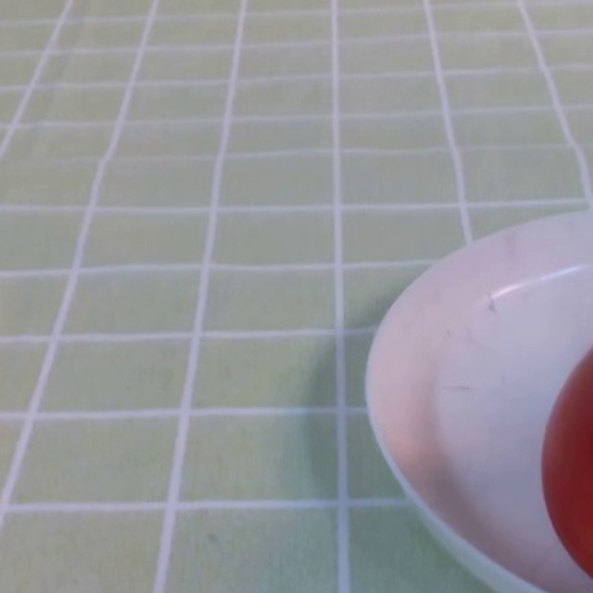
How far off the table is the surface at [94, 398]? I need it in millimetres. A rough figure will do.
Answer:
~0 mm.
